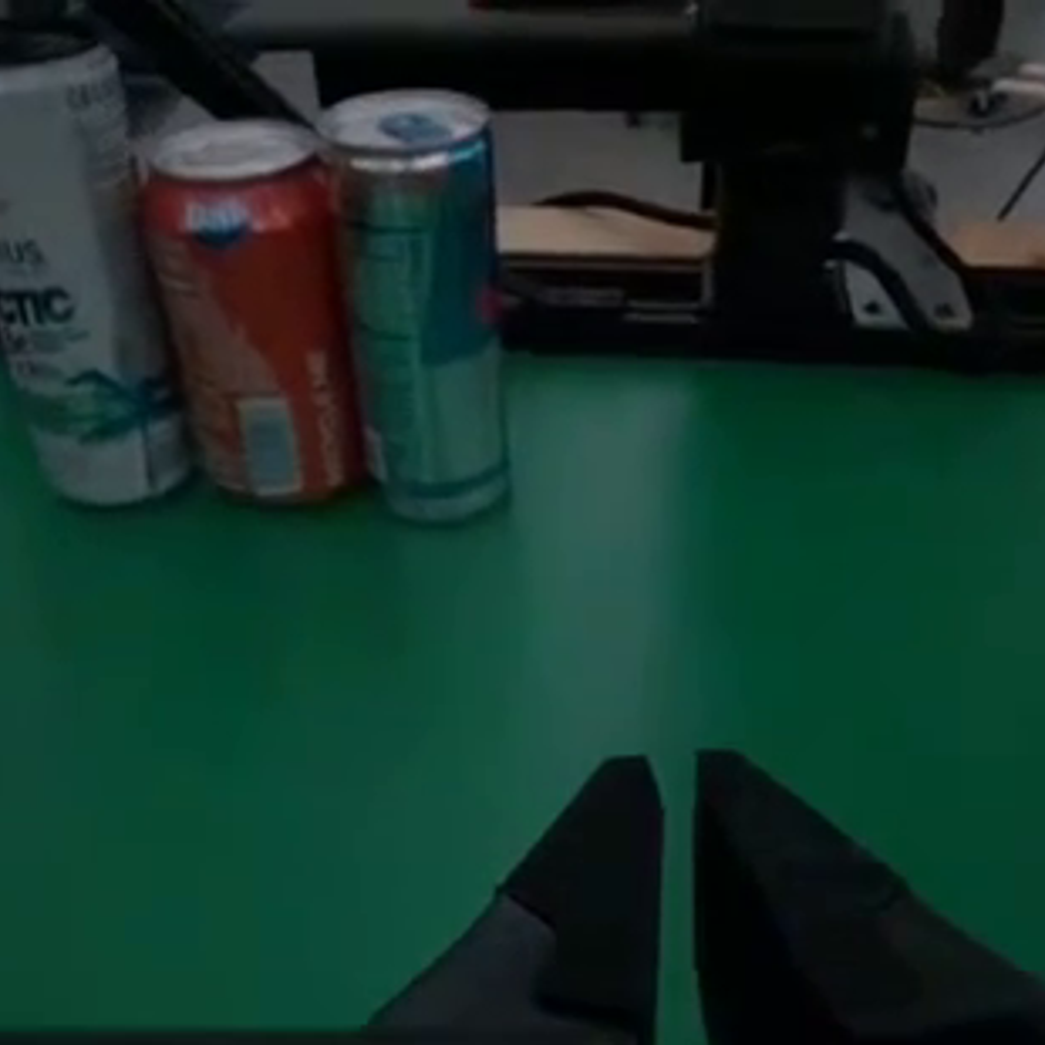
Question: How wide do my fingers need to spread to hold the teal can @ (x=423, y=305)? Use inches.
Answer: 1.8in

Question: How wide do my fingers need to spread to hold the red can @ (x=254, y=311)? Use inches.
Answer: 2.2in

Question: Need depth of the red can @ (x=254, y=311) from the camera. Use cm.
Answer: 35.4cm

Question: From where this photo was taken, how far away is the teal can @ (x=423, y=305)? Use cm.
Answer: 34.1cm

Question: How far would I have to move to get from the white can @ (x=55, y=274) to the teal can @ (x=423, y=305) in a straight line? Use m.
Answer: 0.117m

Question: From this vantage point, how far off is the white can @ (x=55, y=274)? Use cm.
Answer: 34.3cm

